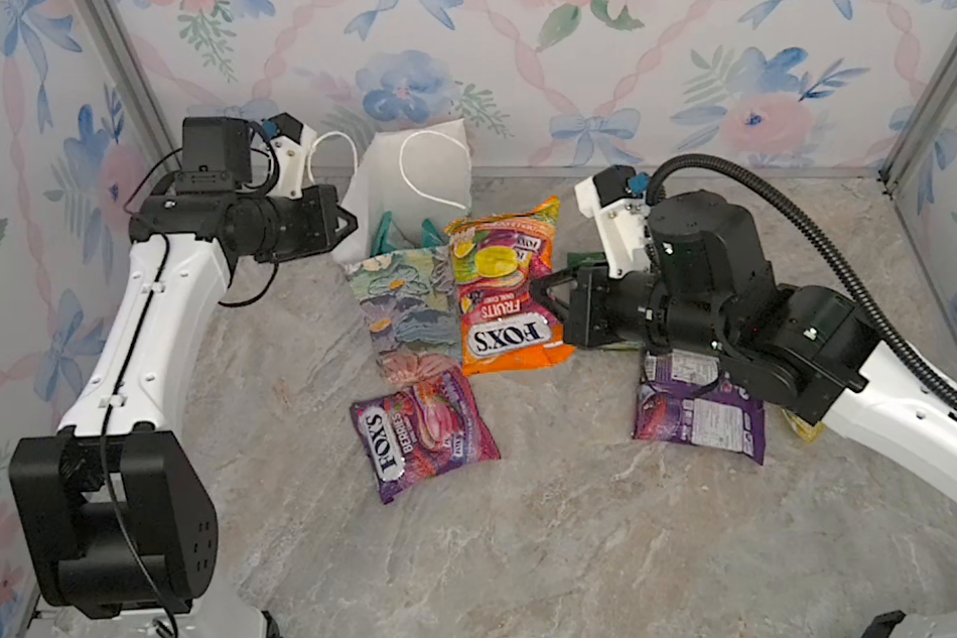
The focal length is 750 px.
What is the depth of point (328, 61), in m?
1.113
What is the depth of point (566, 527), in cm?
87.1
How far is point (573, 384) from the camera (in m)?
0.996
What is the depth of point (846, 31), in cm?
106.7
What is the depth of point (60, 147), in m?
0.964
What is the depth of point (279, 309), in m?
1.067
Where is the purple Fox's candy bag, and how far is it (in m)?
(417, 433), 0.905 m
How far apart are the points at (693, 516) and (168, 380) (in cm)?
63.6
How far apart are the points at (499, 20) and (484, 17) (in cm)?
2.2
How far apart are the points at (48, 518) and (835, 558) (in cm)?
79.0
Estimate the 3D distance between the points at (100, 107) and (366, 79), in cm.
37.4
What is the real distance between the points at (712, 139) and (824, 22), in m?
0.246
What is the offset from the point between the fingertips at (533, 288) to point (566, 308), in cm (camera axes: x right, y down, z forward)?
2.8, 1.7, -2.5
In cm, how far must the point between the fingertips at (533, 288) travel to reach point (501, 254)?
4.7
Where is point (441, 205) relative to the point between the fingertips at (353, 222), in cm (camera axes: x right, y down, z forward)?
10.2, -1.8, -1.7
